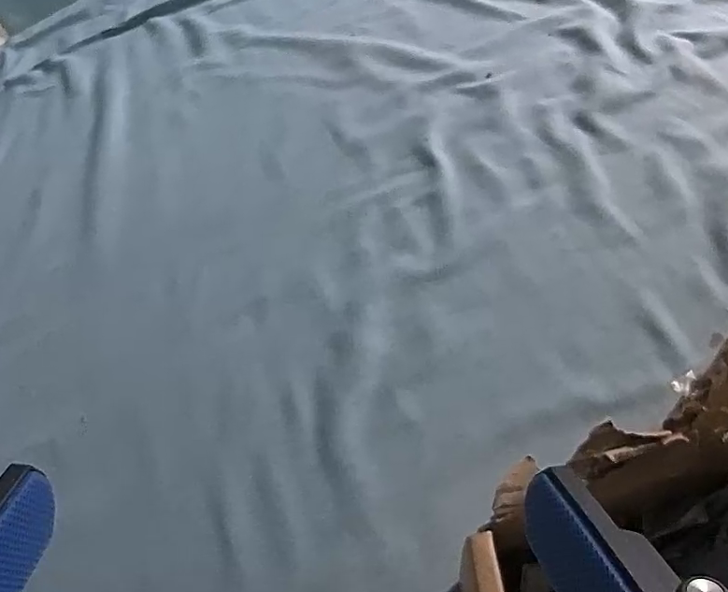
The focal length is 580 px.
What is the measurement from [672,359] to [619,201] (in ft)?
0.350

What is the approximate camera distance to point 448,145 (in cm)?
36.8

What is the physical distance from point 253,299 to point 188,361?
0.166ft

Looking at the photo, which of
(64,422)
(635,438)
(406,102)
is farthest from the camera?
(406,102)

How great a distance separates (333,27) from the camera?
501 mm

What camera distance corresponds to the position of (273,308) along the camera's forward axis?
31.2 cm

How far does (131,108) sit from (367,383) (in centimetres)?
37.4

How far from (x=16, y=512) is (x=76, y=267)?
319mm

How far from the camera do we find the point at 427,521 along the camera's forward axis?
0.230m

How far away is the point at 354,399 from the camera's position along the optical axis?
0.888 feet

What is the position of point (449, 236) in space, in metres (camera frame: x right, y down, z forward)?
(0.048, -0.033, 0.321)

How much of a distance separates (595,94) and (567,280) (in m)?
0.171

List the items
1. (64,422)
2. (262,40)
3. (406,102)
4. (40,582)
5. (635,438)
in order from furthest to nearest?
(262,40), (406,102), (64,422), (40,582), (635,438)

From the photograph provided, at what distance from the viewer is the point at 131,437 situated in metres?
0.275

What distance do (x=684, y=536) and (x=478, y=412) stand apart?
11.2 cm

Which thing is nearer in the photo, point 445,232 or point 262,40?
point 445,232

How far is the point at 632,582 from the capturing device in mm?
72

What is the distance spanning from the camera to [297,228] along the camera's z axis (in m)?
0.346

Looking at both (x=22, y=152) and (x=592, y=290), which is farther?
(x=22, y=152)

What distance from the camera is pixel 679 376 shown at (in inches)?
9.63

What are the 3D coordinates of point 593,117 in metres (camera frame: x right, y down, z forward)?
(0.161, -0.121, 0.362)

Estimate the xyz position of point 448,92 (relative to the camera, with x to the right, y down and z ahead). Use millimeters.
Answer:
(65, -150, 406)

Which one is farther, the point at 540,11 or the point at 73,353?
the point at 540,11
